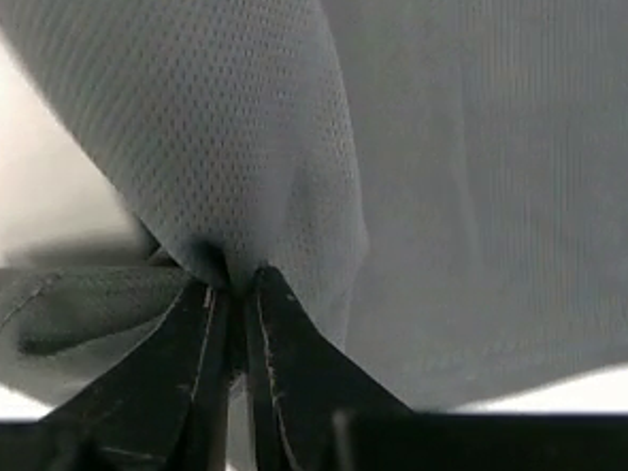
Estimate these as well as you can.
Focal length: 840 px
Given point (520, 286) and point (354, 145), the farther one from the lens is point (520, 286).
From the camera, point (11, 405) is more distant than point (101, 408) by 112 mm.
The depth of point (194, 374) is 93 mm.
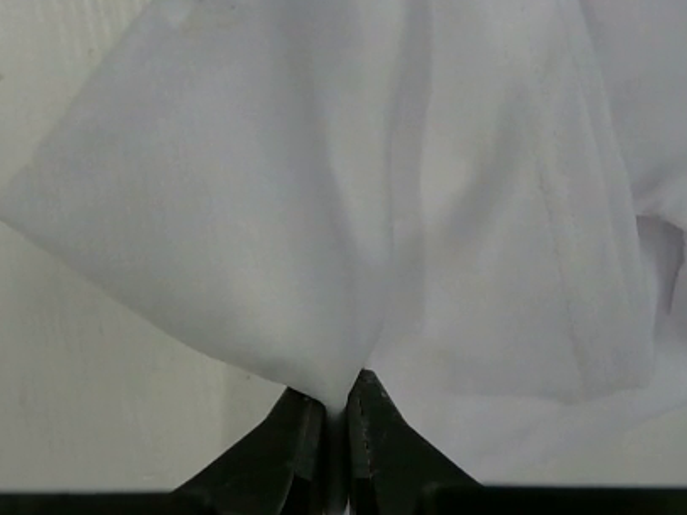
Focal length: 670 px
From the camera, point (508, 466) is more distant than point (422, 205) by 37 mm.
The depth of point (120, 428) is 210 mm.
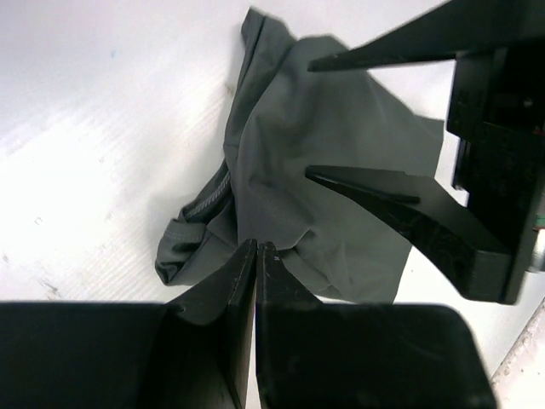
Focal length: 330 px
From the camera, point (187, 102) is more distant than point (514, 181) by 131 mm.
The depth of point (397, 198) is 161 mm.
